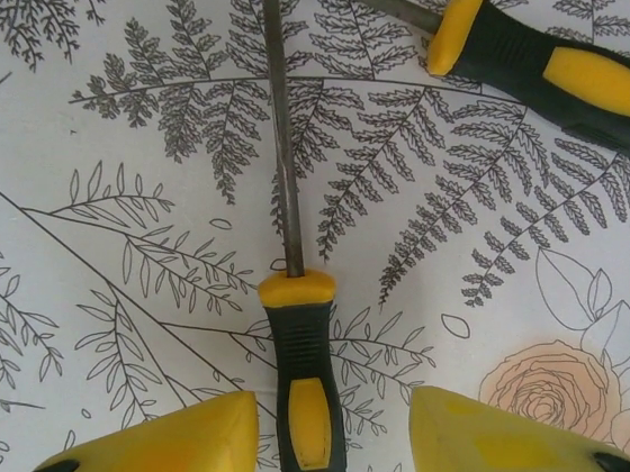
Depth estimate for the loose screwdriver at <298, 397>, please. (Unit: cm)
9.7
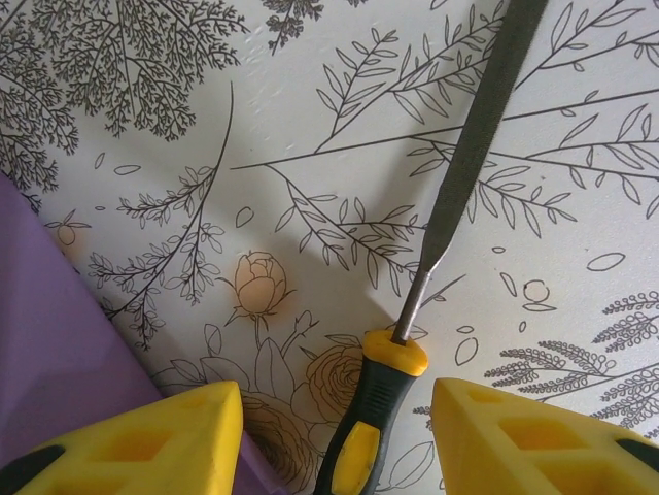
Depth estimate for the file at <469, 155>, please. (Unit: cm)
9.5
